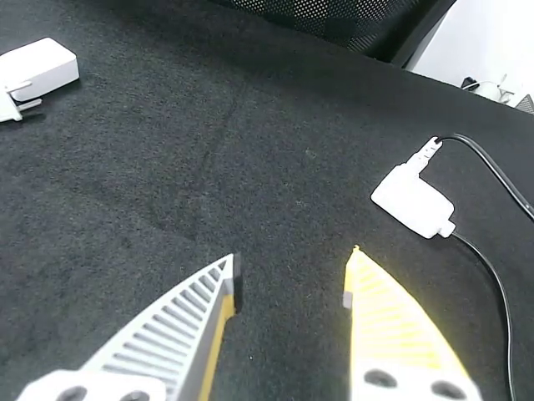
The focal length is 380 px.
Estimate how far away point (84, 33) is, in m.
0.296
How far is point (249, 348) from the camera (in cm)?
18.4
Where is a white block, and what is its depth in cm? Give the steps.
Pixel: (37, 66)
Edge pixels: (29, 44), (47, 93)
Size in pixels = sqrt((47 - 29)^2 + (93 - 44)^2) = 52 px
Physical size: about 3.3 cm
Distance from the camera = focal length * physical size / size in pixels = 380 * 3.3 / 52 = 24.1 cm
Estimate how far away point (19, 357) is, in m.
0.159
